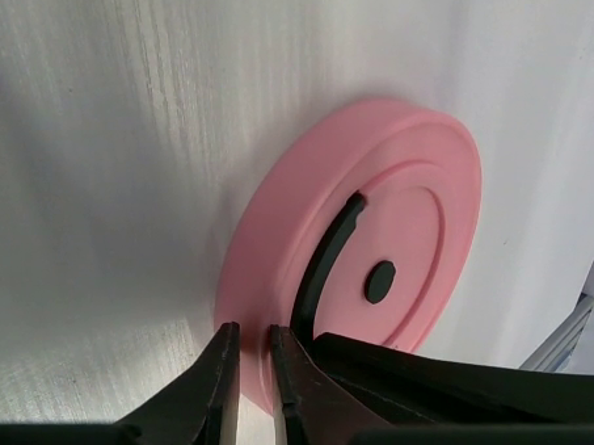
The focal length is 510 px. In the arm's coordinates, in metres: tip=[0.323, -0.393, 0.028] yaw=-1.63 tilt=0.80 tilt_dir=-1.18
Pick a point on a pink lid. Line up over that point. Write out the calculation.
Pink lid: pixel (400, 154)
Spot straight below the gripper: (257, 337)
Offset right in the image ≈ 0.054 m
Offset up in the image ≈ 0.045 m
Image right, in the arm's axes = (cos(yaw), sin(yaw)) = (cos(-1.63), sin(-1.63)) = (-0.059, -0.998)
Image up, in the arm's axes = (-sin(yaw), cos(yaw)) = (0.998, -0.059)
Move = offset right × image right + offset up × image up = 0.054 × (-0.059, -0.998) + 0.045 × (0.998, -0.059) = (0.042, -0.057) m
Target = tip + move = (0.323, -0.393) + (0.042, -0.057) = (0.365, -0.450) m
Length of the move = √(0.042² + (-0.057)²) = 0.071 m
Lined up before moving (within 0.02 m)? 0.071 ≥ 0.02, so no
